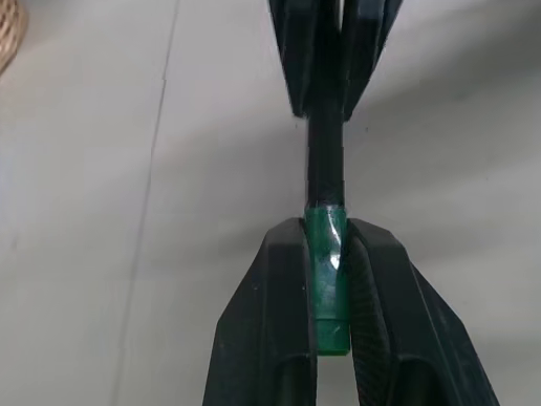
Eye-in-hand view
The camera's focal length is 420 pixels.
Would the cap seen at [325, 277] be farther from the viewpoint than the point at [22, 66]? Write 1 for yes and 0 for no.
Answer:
0
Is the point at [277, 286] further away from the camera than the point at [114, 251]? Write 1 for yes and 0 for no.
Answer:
0
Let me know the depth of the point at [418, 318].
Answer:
Roughly 6.4cm
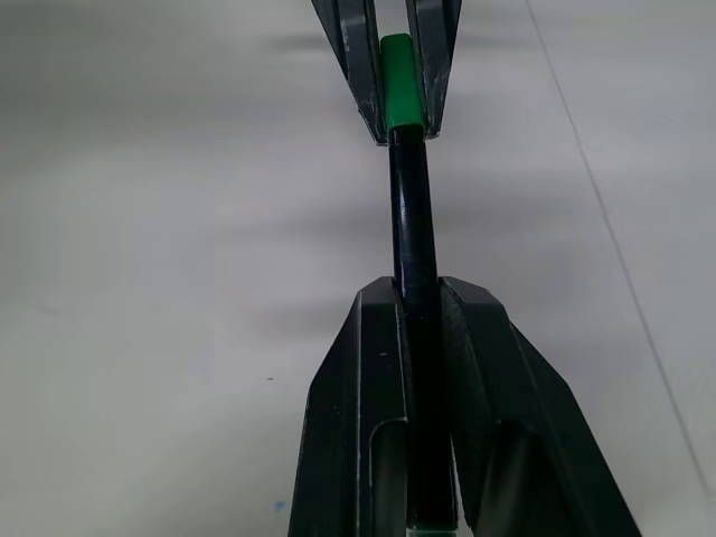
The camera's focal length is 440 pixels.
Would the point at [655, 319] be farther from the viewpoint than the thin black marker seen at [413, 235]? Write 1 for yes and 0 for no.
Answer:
1
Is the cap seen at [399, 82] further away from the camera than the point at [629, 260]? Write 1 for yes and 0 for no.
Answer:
0
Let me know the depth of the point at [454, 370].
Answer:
Roughly 7.5cm
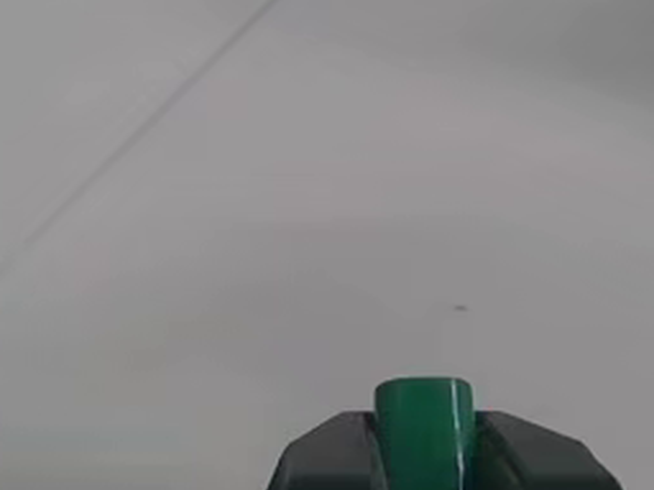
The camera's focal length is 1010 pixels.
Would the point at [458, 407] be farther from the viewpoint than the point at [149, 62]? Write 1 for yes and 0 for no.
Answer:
0
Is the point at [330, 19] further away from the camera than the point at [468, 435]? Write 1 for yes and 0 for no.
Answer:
1
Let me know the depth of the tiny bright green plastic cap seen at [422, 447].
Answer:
Roughly 8.6cm
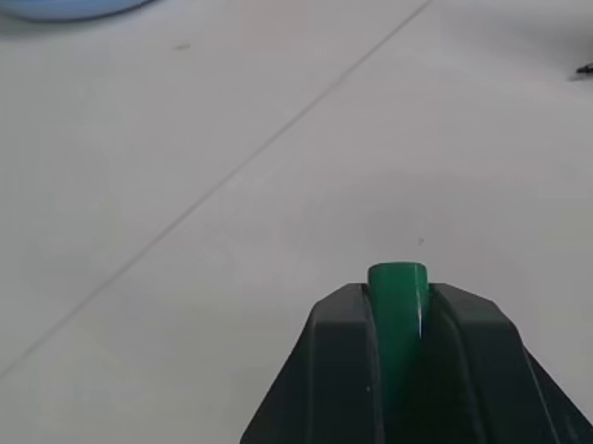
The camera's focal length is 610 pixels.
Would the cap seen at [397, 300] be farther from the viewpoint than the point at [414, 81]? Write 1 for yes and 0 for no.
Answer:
0
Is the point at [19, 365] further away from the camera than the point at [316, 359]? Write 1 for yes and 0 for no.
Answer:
1
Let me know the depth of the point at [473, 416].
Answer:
Roughly 6.3cm
